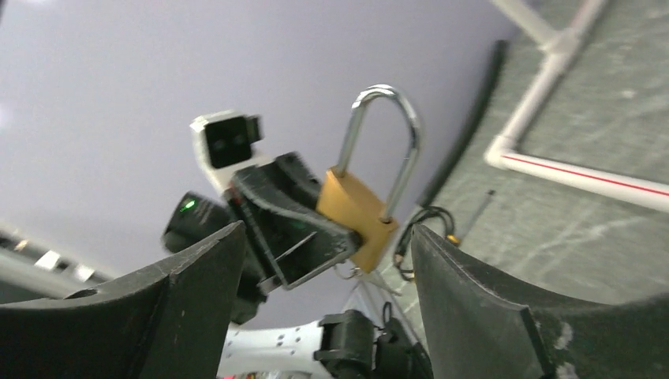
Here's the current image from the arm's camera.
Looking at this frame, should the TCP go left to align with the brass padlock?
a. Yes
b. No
b
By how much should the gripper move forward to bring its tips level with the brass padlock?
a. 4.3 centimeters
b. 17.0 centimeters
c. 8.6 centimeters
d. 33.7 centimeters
a
